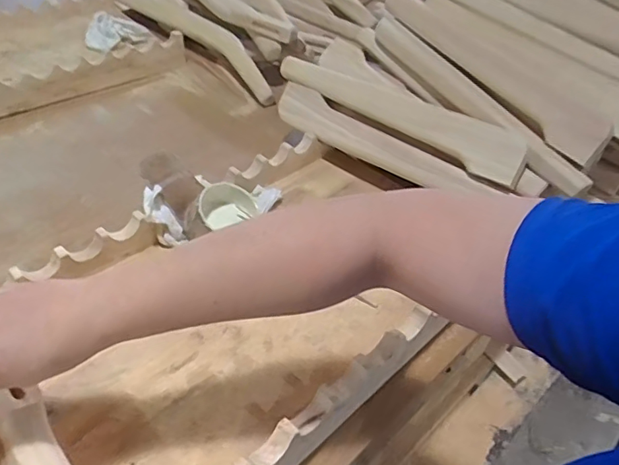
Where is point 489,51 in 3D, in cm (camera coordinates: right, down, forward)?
(25.9, -26.1, 73.6)

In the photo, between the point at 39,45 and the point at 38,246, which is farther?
the point at 39,45

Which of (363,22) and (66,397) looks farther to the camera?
(363,22)

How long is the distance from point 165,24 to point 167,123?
1.103 ft

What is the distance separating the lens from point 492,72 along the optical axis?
0.729 meters

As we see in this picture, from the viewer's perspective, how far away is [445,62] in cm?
76.5

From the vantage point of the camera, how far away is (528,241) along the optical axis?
0.269 m

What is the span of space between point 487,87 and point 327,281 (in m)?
0.514

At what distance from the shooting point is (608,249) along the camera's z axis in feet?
0.777

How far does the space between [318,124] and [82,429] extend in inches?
20.61

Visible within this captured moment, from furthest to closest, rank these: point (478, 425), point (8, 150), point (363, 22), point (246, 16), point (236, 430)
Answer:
1. point (363, 22)
2. point (246, 16)
3. point (8, 150)
4. point (478, 425)
5. point (236, 430)

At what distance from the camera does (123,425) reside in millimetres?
488

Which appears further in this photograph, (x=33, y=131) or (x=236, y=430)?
(x=33, y=131)

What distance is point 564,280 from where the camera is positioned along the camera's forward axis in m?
0.247

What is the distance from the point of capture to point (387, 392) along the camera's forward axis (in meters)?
0.531

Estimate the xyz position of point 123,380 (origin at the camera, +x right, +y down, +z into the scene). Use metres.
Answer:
(-0.190, 0.151, 0.521)

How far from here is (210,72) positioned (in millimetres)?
1069

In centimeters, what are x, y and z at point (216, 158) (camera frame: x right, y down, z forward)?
(-16.1, -12.8, 87.9)

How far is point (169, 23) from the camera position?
43.79 inches

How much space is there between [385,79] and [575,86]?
0.275 meters

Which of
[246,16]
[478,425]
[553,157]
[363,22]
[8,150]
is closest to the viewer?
[553,157]

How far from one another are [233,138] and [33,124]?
344 millimetres

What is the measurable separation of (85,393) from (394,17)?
0.689m
